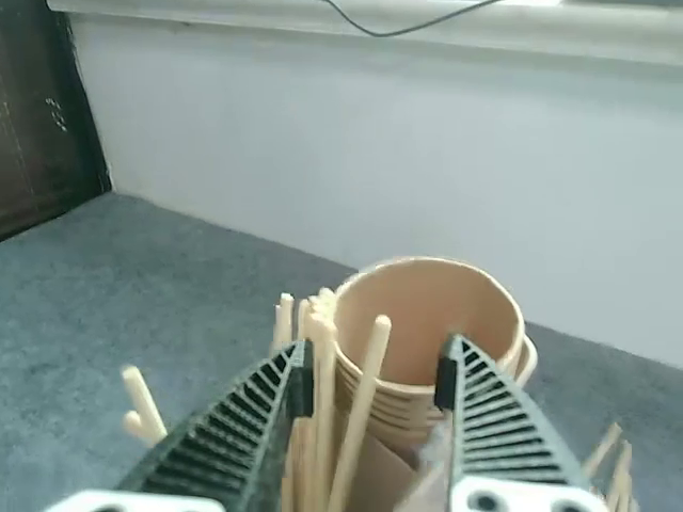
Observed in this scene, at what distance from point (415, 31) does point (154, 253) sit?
0.409m

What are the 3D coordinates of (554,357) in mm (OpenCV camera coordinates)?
(180, 91, 433)

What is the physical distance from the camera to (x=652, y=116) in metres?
0.345

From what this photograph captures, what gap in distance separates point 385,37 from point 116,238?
43.4 cm

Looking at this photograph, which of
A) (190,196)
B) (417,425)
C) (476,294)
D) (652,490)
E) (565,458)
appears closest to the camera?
(565,458)

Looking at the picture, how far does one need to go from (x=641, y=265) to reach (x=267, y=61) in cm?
39.9

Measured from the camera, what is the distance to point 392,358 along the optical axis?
0.823 ft

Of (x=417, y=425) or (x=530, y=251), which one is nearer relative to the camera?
(x=417, y=425)

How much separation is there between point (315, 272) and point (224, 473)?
1.575 ft

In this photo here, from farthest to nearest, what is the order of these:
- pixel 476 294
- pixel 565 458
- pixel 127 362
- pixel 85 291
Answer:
pixel 85 291 > pixel 127 362 > pixel 476 294 > pixel 565 458

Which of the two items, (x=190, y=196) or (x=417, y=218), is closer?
(x=417, y=218)

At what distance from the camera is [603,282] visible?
0.422 m

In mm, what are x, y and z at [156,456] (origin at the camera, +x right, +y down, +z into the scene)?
(-34, 35, 84)

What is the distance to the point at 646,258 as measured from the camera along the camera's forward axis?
0.394m

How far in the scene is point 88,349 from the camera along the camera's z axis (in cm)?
44.3

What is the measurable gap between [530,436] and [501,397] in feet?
0.040

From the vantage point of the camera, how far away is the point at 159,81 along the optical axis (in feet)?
1.951

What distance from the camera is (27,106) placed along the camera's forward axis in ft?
2.044

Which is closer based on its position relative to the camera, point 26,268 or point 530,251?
point 530,251

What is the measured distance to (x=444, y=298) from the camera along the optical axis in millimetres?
234

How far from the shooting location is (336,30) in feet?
1.341

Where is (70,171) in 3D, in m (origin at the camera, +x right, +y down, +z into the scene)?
(-0.407, -0.123, 0.695)

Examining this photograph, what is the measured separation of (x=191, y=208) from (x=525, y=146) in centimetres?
46.7
